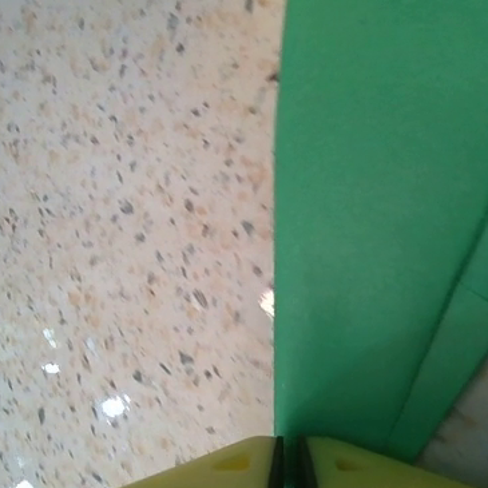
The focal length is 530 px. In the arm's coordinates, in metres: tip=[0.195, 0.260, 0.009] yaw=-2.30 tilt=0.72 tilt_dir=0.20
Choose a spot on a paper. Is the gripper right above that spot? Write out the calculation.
Paper: at (416, 169)
Spot straight below the gripper: (299, 457)
Error right in the picture: about 0.022 m
Error up in the picture: about 0.050 m
Picture right, in the arm's axes = (cos(yaw), sin(yaw)) = (cos(-2.30), sin(-2.30)) = (-0.666, -0.746)
Picture up, in the arm's axes = (-sin(yaw), cos(yaw)) = (0.746, -0.666)
Move = error right * picture right + error up * picture up = 0.022 * (-0.666, -0.746) + 0.050 * (0.746, -0.666) = (0.023, -0.050) m
Goal = tip + move = (0.195, 0.260) + (0.023, -0.050) = (0.218, 0.210) m
Length of the move = sqrt(0.023^2 + (-0.050)^2) = 0.055 m
Lined up (within 0.02 m)? 0.055 >= 0.02, so no
